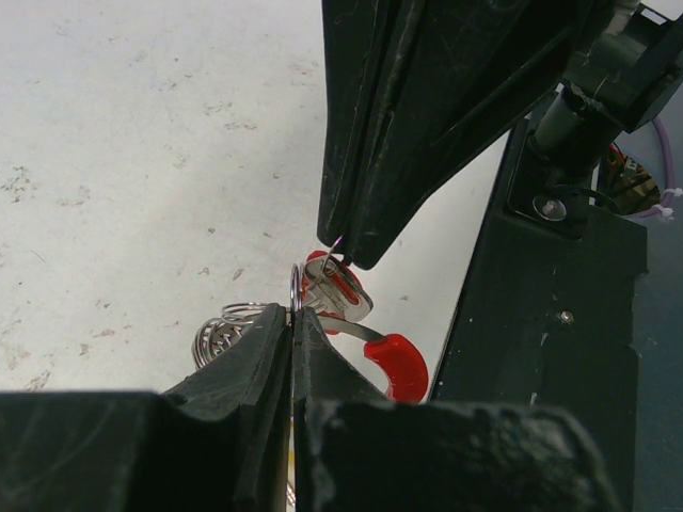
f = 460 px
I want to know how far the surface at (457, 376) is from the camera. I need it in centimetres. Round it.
32
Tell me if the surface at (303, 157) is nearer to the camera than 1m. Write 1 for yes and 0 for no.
1
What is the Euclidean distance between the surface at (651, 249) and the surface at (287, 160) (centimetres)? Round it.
33
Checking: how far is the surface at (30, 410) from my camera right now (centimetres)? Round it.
3
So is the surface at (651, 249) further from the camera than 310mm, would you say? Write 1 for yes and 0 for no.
1
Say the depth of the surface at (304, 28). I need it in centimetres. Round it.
53
